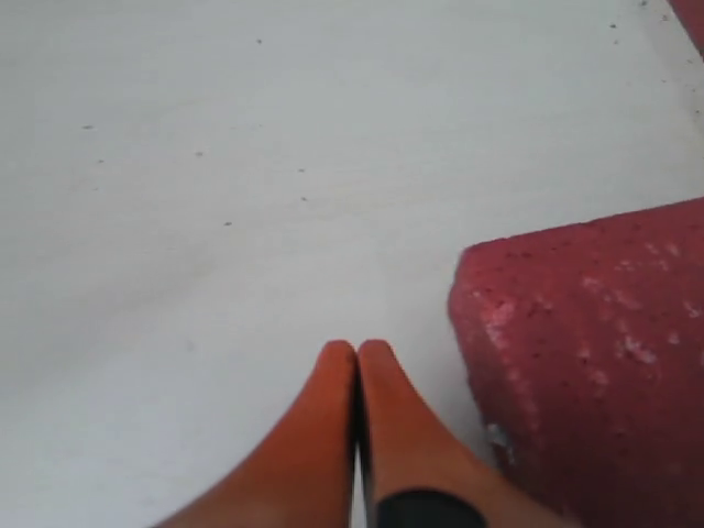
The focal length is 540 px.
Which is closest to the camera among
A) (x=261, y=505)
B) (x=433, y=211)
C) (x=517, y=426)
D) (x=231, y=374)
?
(x=261, y=505)

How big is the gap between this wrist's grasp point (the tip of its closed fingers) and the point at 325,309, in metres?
0.07

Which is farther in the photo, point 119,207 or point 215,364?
point 119,207

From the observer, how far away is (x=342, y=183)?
0.711 feet

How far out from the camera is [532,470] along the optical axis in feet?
0.42

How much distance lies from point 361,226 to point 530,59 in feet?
0.36

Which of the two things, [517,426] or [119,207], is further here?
[119,207]

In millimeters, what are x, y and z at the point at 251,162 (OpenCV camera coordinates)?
(-41, -32, 222)

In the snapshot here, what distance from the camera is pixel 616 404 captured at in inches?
4.87

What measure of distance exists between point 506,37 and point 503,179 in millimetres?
76

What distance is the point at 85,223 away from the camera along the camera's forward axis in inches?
8.34

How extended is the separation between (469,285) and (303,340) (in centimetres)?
6.8

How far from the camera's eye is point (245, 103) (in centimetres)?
23.6

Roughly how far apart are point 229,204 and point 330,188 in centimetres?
4.0

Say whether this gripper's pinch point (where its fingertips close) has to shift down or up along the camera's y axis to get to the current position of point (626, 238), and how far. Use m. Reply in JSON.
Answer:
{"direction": "up", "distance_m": 0.032}

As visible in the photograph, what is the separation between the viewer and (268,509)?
0.06 m

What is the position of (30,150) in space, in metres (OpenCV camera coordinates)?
(-0.133, -0.037, 0.228)

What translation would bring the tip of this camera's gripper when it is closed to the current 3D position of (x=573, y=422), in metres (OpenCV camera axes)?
(0.049, 0.010, 0.004)

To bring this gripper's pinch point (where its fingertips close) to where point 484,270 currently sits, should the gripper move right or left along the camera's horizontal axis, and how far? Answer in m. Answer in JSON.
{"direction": "right", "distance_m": 0.034}

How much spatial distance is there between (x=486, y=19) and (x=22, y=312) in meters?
0.23

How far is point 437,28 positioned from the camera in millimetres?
252

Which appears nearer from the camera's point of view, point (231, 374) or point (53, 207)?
point (231, 374)

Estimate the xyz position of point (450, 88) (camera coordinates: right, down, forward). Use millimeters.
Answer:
(43, -66, 236)

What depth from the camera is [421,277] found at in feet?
0.65

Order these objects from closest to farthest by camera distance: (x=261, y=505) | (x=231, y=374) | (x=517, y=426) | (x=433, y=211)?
1. (x=261, y=505)
2. (x=517, y=426)
3. (x=231, y=374)
4. (x=433, y=211)

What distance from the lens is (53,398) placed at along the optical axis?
0.18m

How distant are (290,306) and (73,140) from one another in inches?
4.76
